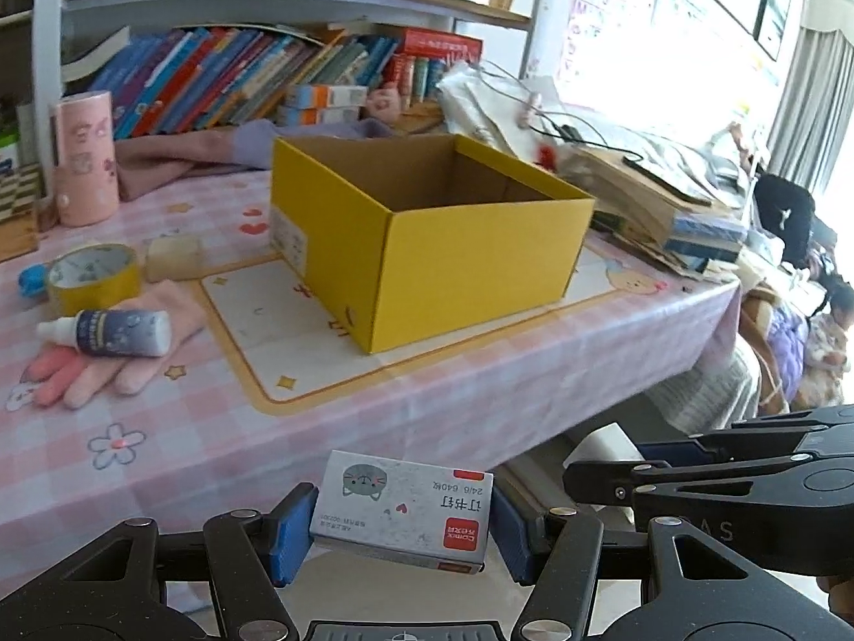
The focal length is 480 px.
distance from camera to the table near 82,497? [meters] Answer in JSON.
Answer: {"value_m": 0.226}
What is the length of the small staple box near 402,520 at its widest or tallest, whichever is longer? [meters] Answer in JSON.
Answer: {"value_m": 0.049}
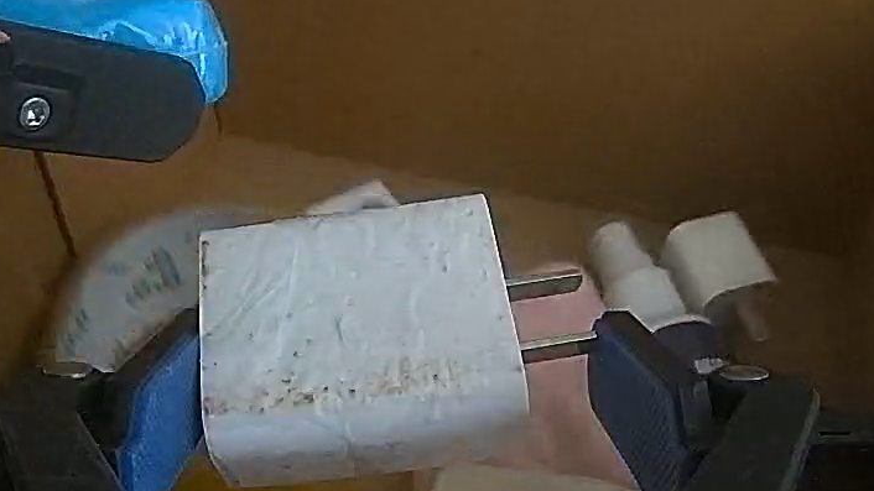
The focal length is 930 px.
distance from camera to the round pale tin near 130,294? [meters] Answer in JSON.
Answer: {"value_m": 0.236}
